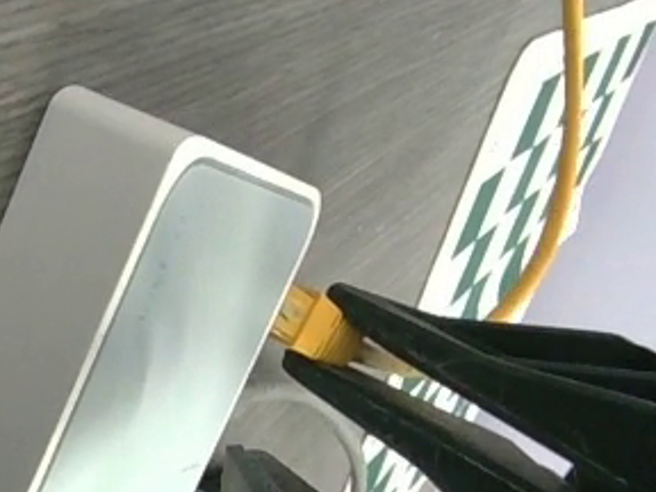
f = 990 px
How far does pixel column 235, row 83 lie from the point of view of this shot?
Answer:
~19.1 cm.
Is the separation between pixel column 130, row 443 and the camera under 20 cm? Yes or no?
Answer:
Yes.
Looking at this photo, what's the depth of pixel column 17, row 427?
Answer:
~13.5 cm.
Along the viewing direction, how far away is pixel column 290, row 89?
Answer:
~21.5 cm.
